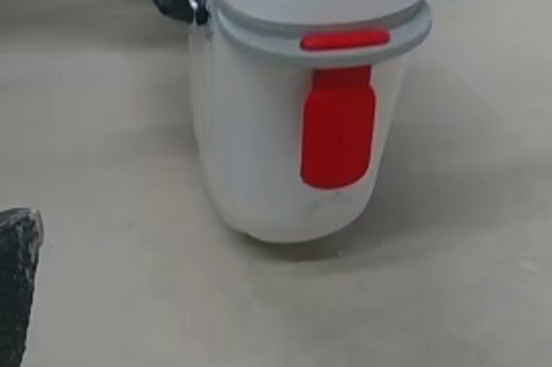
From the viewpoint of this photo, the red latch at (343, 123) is 0.159 meters away.
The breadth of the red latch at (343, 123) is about 0.014 meters.
